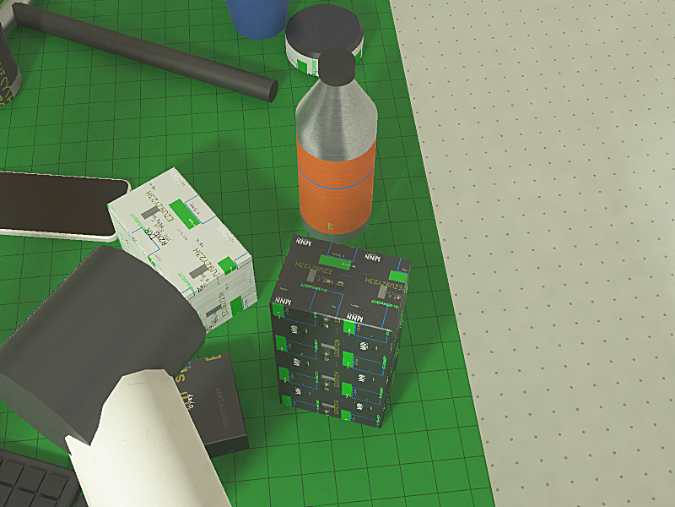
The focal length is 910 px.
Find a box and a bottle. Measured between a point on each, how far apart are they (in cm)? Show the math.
Box: pixel (186, 246), depth: about 77.0 cm
Bottle: pixel (336, 151), depth: about 75.4 cm
Difference in the image plane: about 15.0 cm
Depth difference = 77.0 - 75.4 = 1.6 cm
Total distance = sqrt(difference in the image plane^2 + depth difference^2) = sqrt(15.0^2 + 1.6^2) = 15.1 cm
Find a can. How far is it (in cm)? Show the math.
Location: (321, 35)
Edges: (285, 40), (363, 40)
Apparent span = 363 - 285 = 78 px
True span: about 8.3 cm
Depth = focal length * true span / apparent span = 910 * 8.3 / 78 = 96.8 cm
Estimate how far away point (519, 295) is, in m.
1.578
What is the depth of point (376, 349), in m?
0.648
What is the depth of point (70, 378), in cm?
32.9
